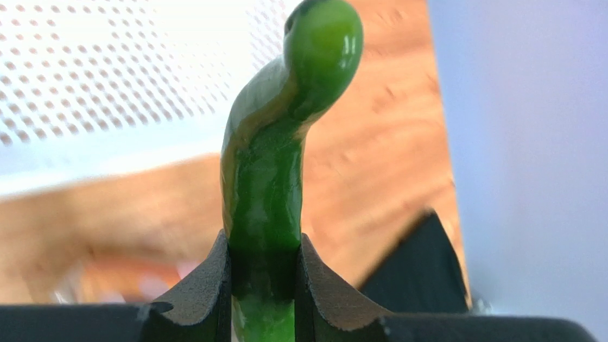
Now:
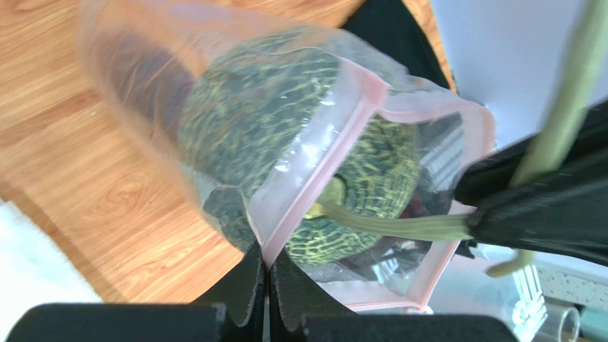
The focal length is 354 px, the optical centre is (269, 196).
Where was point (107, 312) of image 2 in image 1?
on the gripper
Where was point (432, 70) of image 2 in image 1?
[456, 283]
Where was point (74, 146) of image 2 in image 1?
out of view
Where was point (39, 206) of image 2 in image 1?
out of view
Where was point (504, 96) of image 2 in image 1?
[508, 306]
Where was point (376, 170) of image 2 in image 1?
out of view
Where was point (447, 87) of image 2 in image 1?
[465, 296]
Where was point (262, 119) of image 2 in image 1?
out of view
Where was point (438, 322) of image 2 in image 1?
on the gripper
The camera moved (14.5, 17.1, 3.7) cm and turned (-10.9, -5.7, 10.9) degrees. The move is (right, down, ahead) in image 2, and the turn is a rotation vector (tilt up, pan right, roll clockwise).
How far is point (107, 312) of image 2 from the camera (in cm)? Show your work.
In image 1: it moves with the camera, so can't triangulate
Depth by eye ~ 3.3 cm
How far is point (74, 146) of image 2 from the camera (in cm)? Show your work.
In image 1: out of view, so can't triangulate
Depth by eye ~ 34.4 cm
